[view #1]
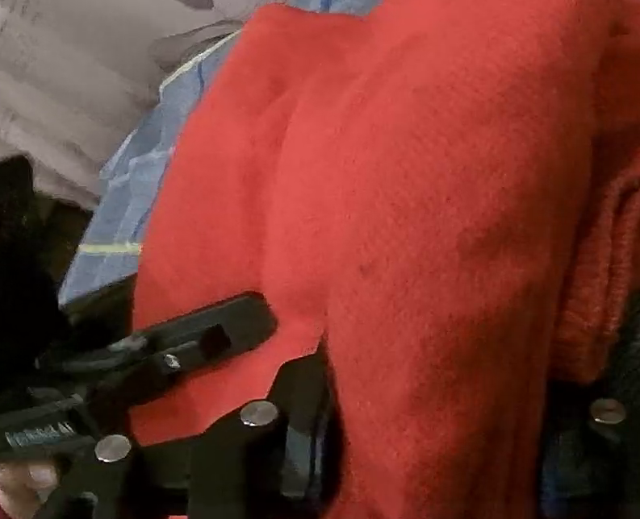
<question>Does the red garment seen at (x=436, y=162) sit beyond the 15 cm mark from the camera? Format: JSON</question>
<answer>{"value": false}</answer>
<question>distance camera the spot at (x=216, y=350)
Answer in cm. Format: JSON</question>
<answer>{"value_cm": 15.7}</answer>
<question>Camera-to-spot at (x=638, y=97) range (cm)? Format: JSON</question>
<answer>{"value_cm": 9.1}</answer>
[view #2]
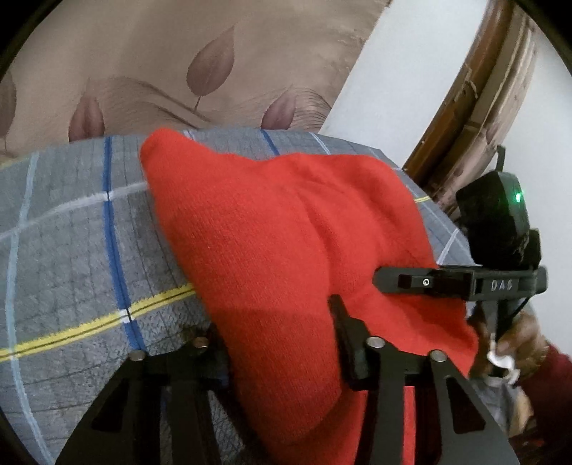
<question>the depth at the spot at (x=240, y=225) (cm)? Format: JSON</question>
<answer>{"value_cm": 8.8}</answer>
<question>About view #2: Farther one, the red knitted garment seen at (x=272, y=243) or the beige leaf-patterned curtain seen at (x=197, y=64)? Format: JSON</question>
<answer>{"value": "beige leaf-patterned curtain"}</answer>
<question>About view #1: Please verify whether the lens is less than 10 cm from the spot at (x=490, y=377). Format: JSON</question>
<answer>{"value": true}</answer>
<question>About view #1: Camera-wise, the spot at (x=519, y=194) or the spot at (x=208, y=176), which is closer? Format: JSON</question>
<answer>{"value": "spot at (x=519, y=194)"}</answer>
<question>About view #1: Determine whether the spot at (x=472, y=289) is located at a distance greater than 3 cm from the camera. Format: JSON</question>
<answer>{"value": true}</answer>
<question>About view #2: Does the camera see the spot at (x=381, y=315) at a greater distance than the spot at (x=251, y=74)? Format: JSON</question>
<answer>{"value": false}</answer>
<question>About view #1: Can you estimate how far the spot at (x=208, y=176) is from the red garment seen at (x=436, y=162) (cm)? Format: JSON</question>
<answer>{"value_cm": 11.0}</answer>
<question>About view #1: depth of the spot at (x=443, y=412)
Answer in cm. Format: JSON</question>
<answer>{"value_cm": 7.2}</answer>
